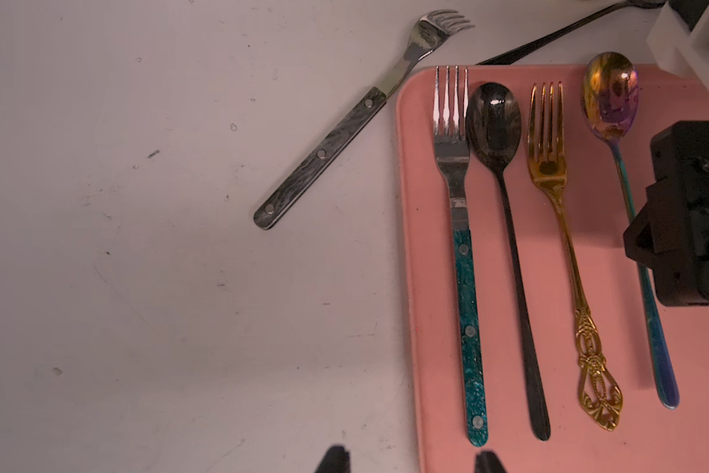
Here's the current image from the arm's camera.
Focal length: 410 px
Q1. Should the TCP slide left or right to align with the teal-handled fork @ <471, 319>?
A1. right

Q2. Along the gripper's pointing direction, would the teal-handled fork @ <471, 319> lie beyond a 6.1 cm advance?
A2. yes

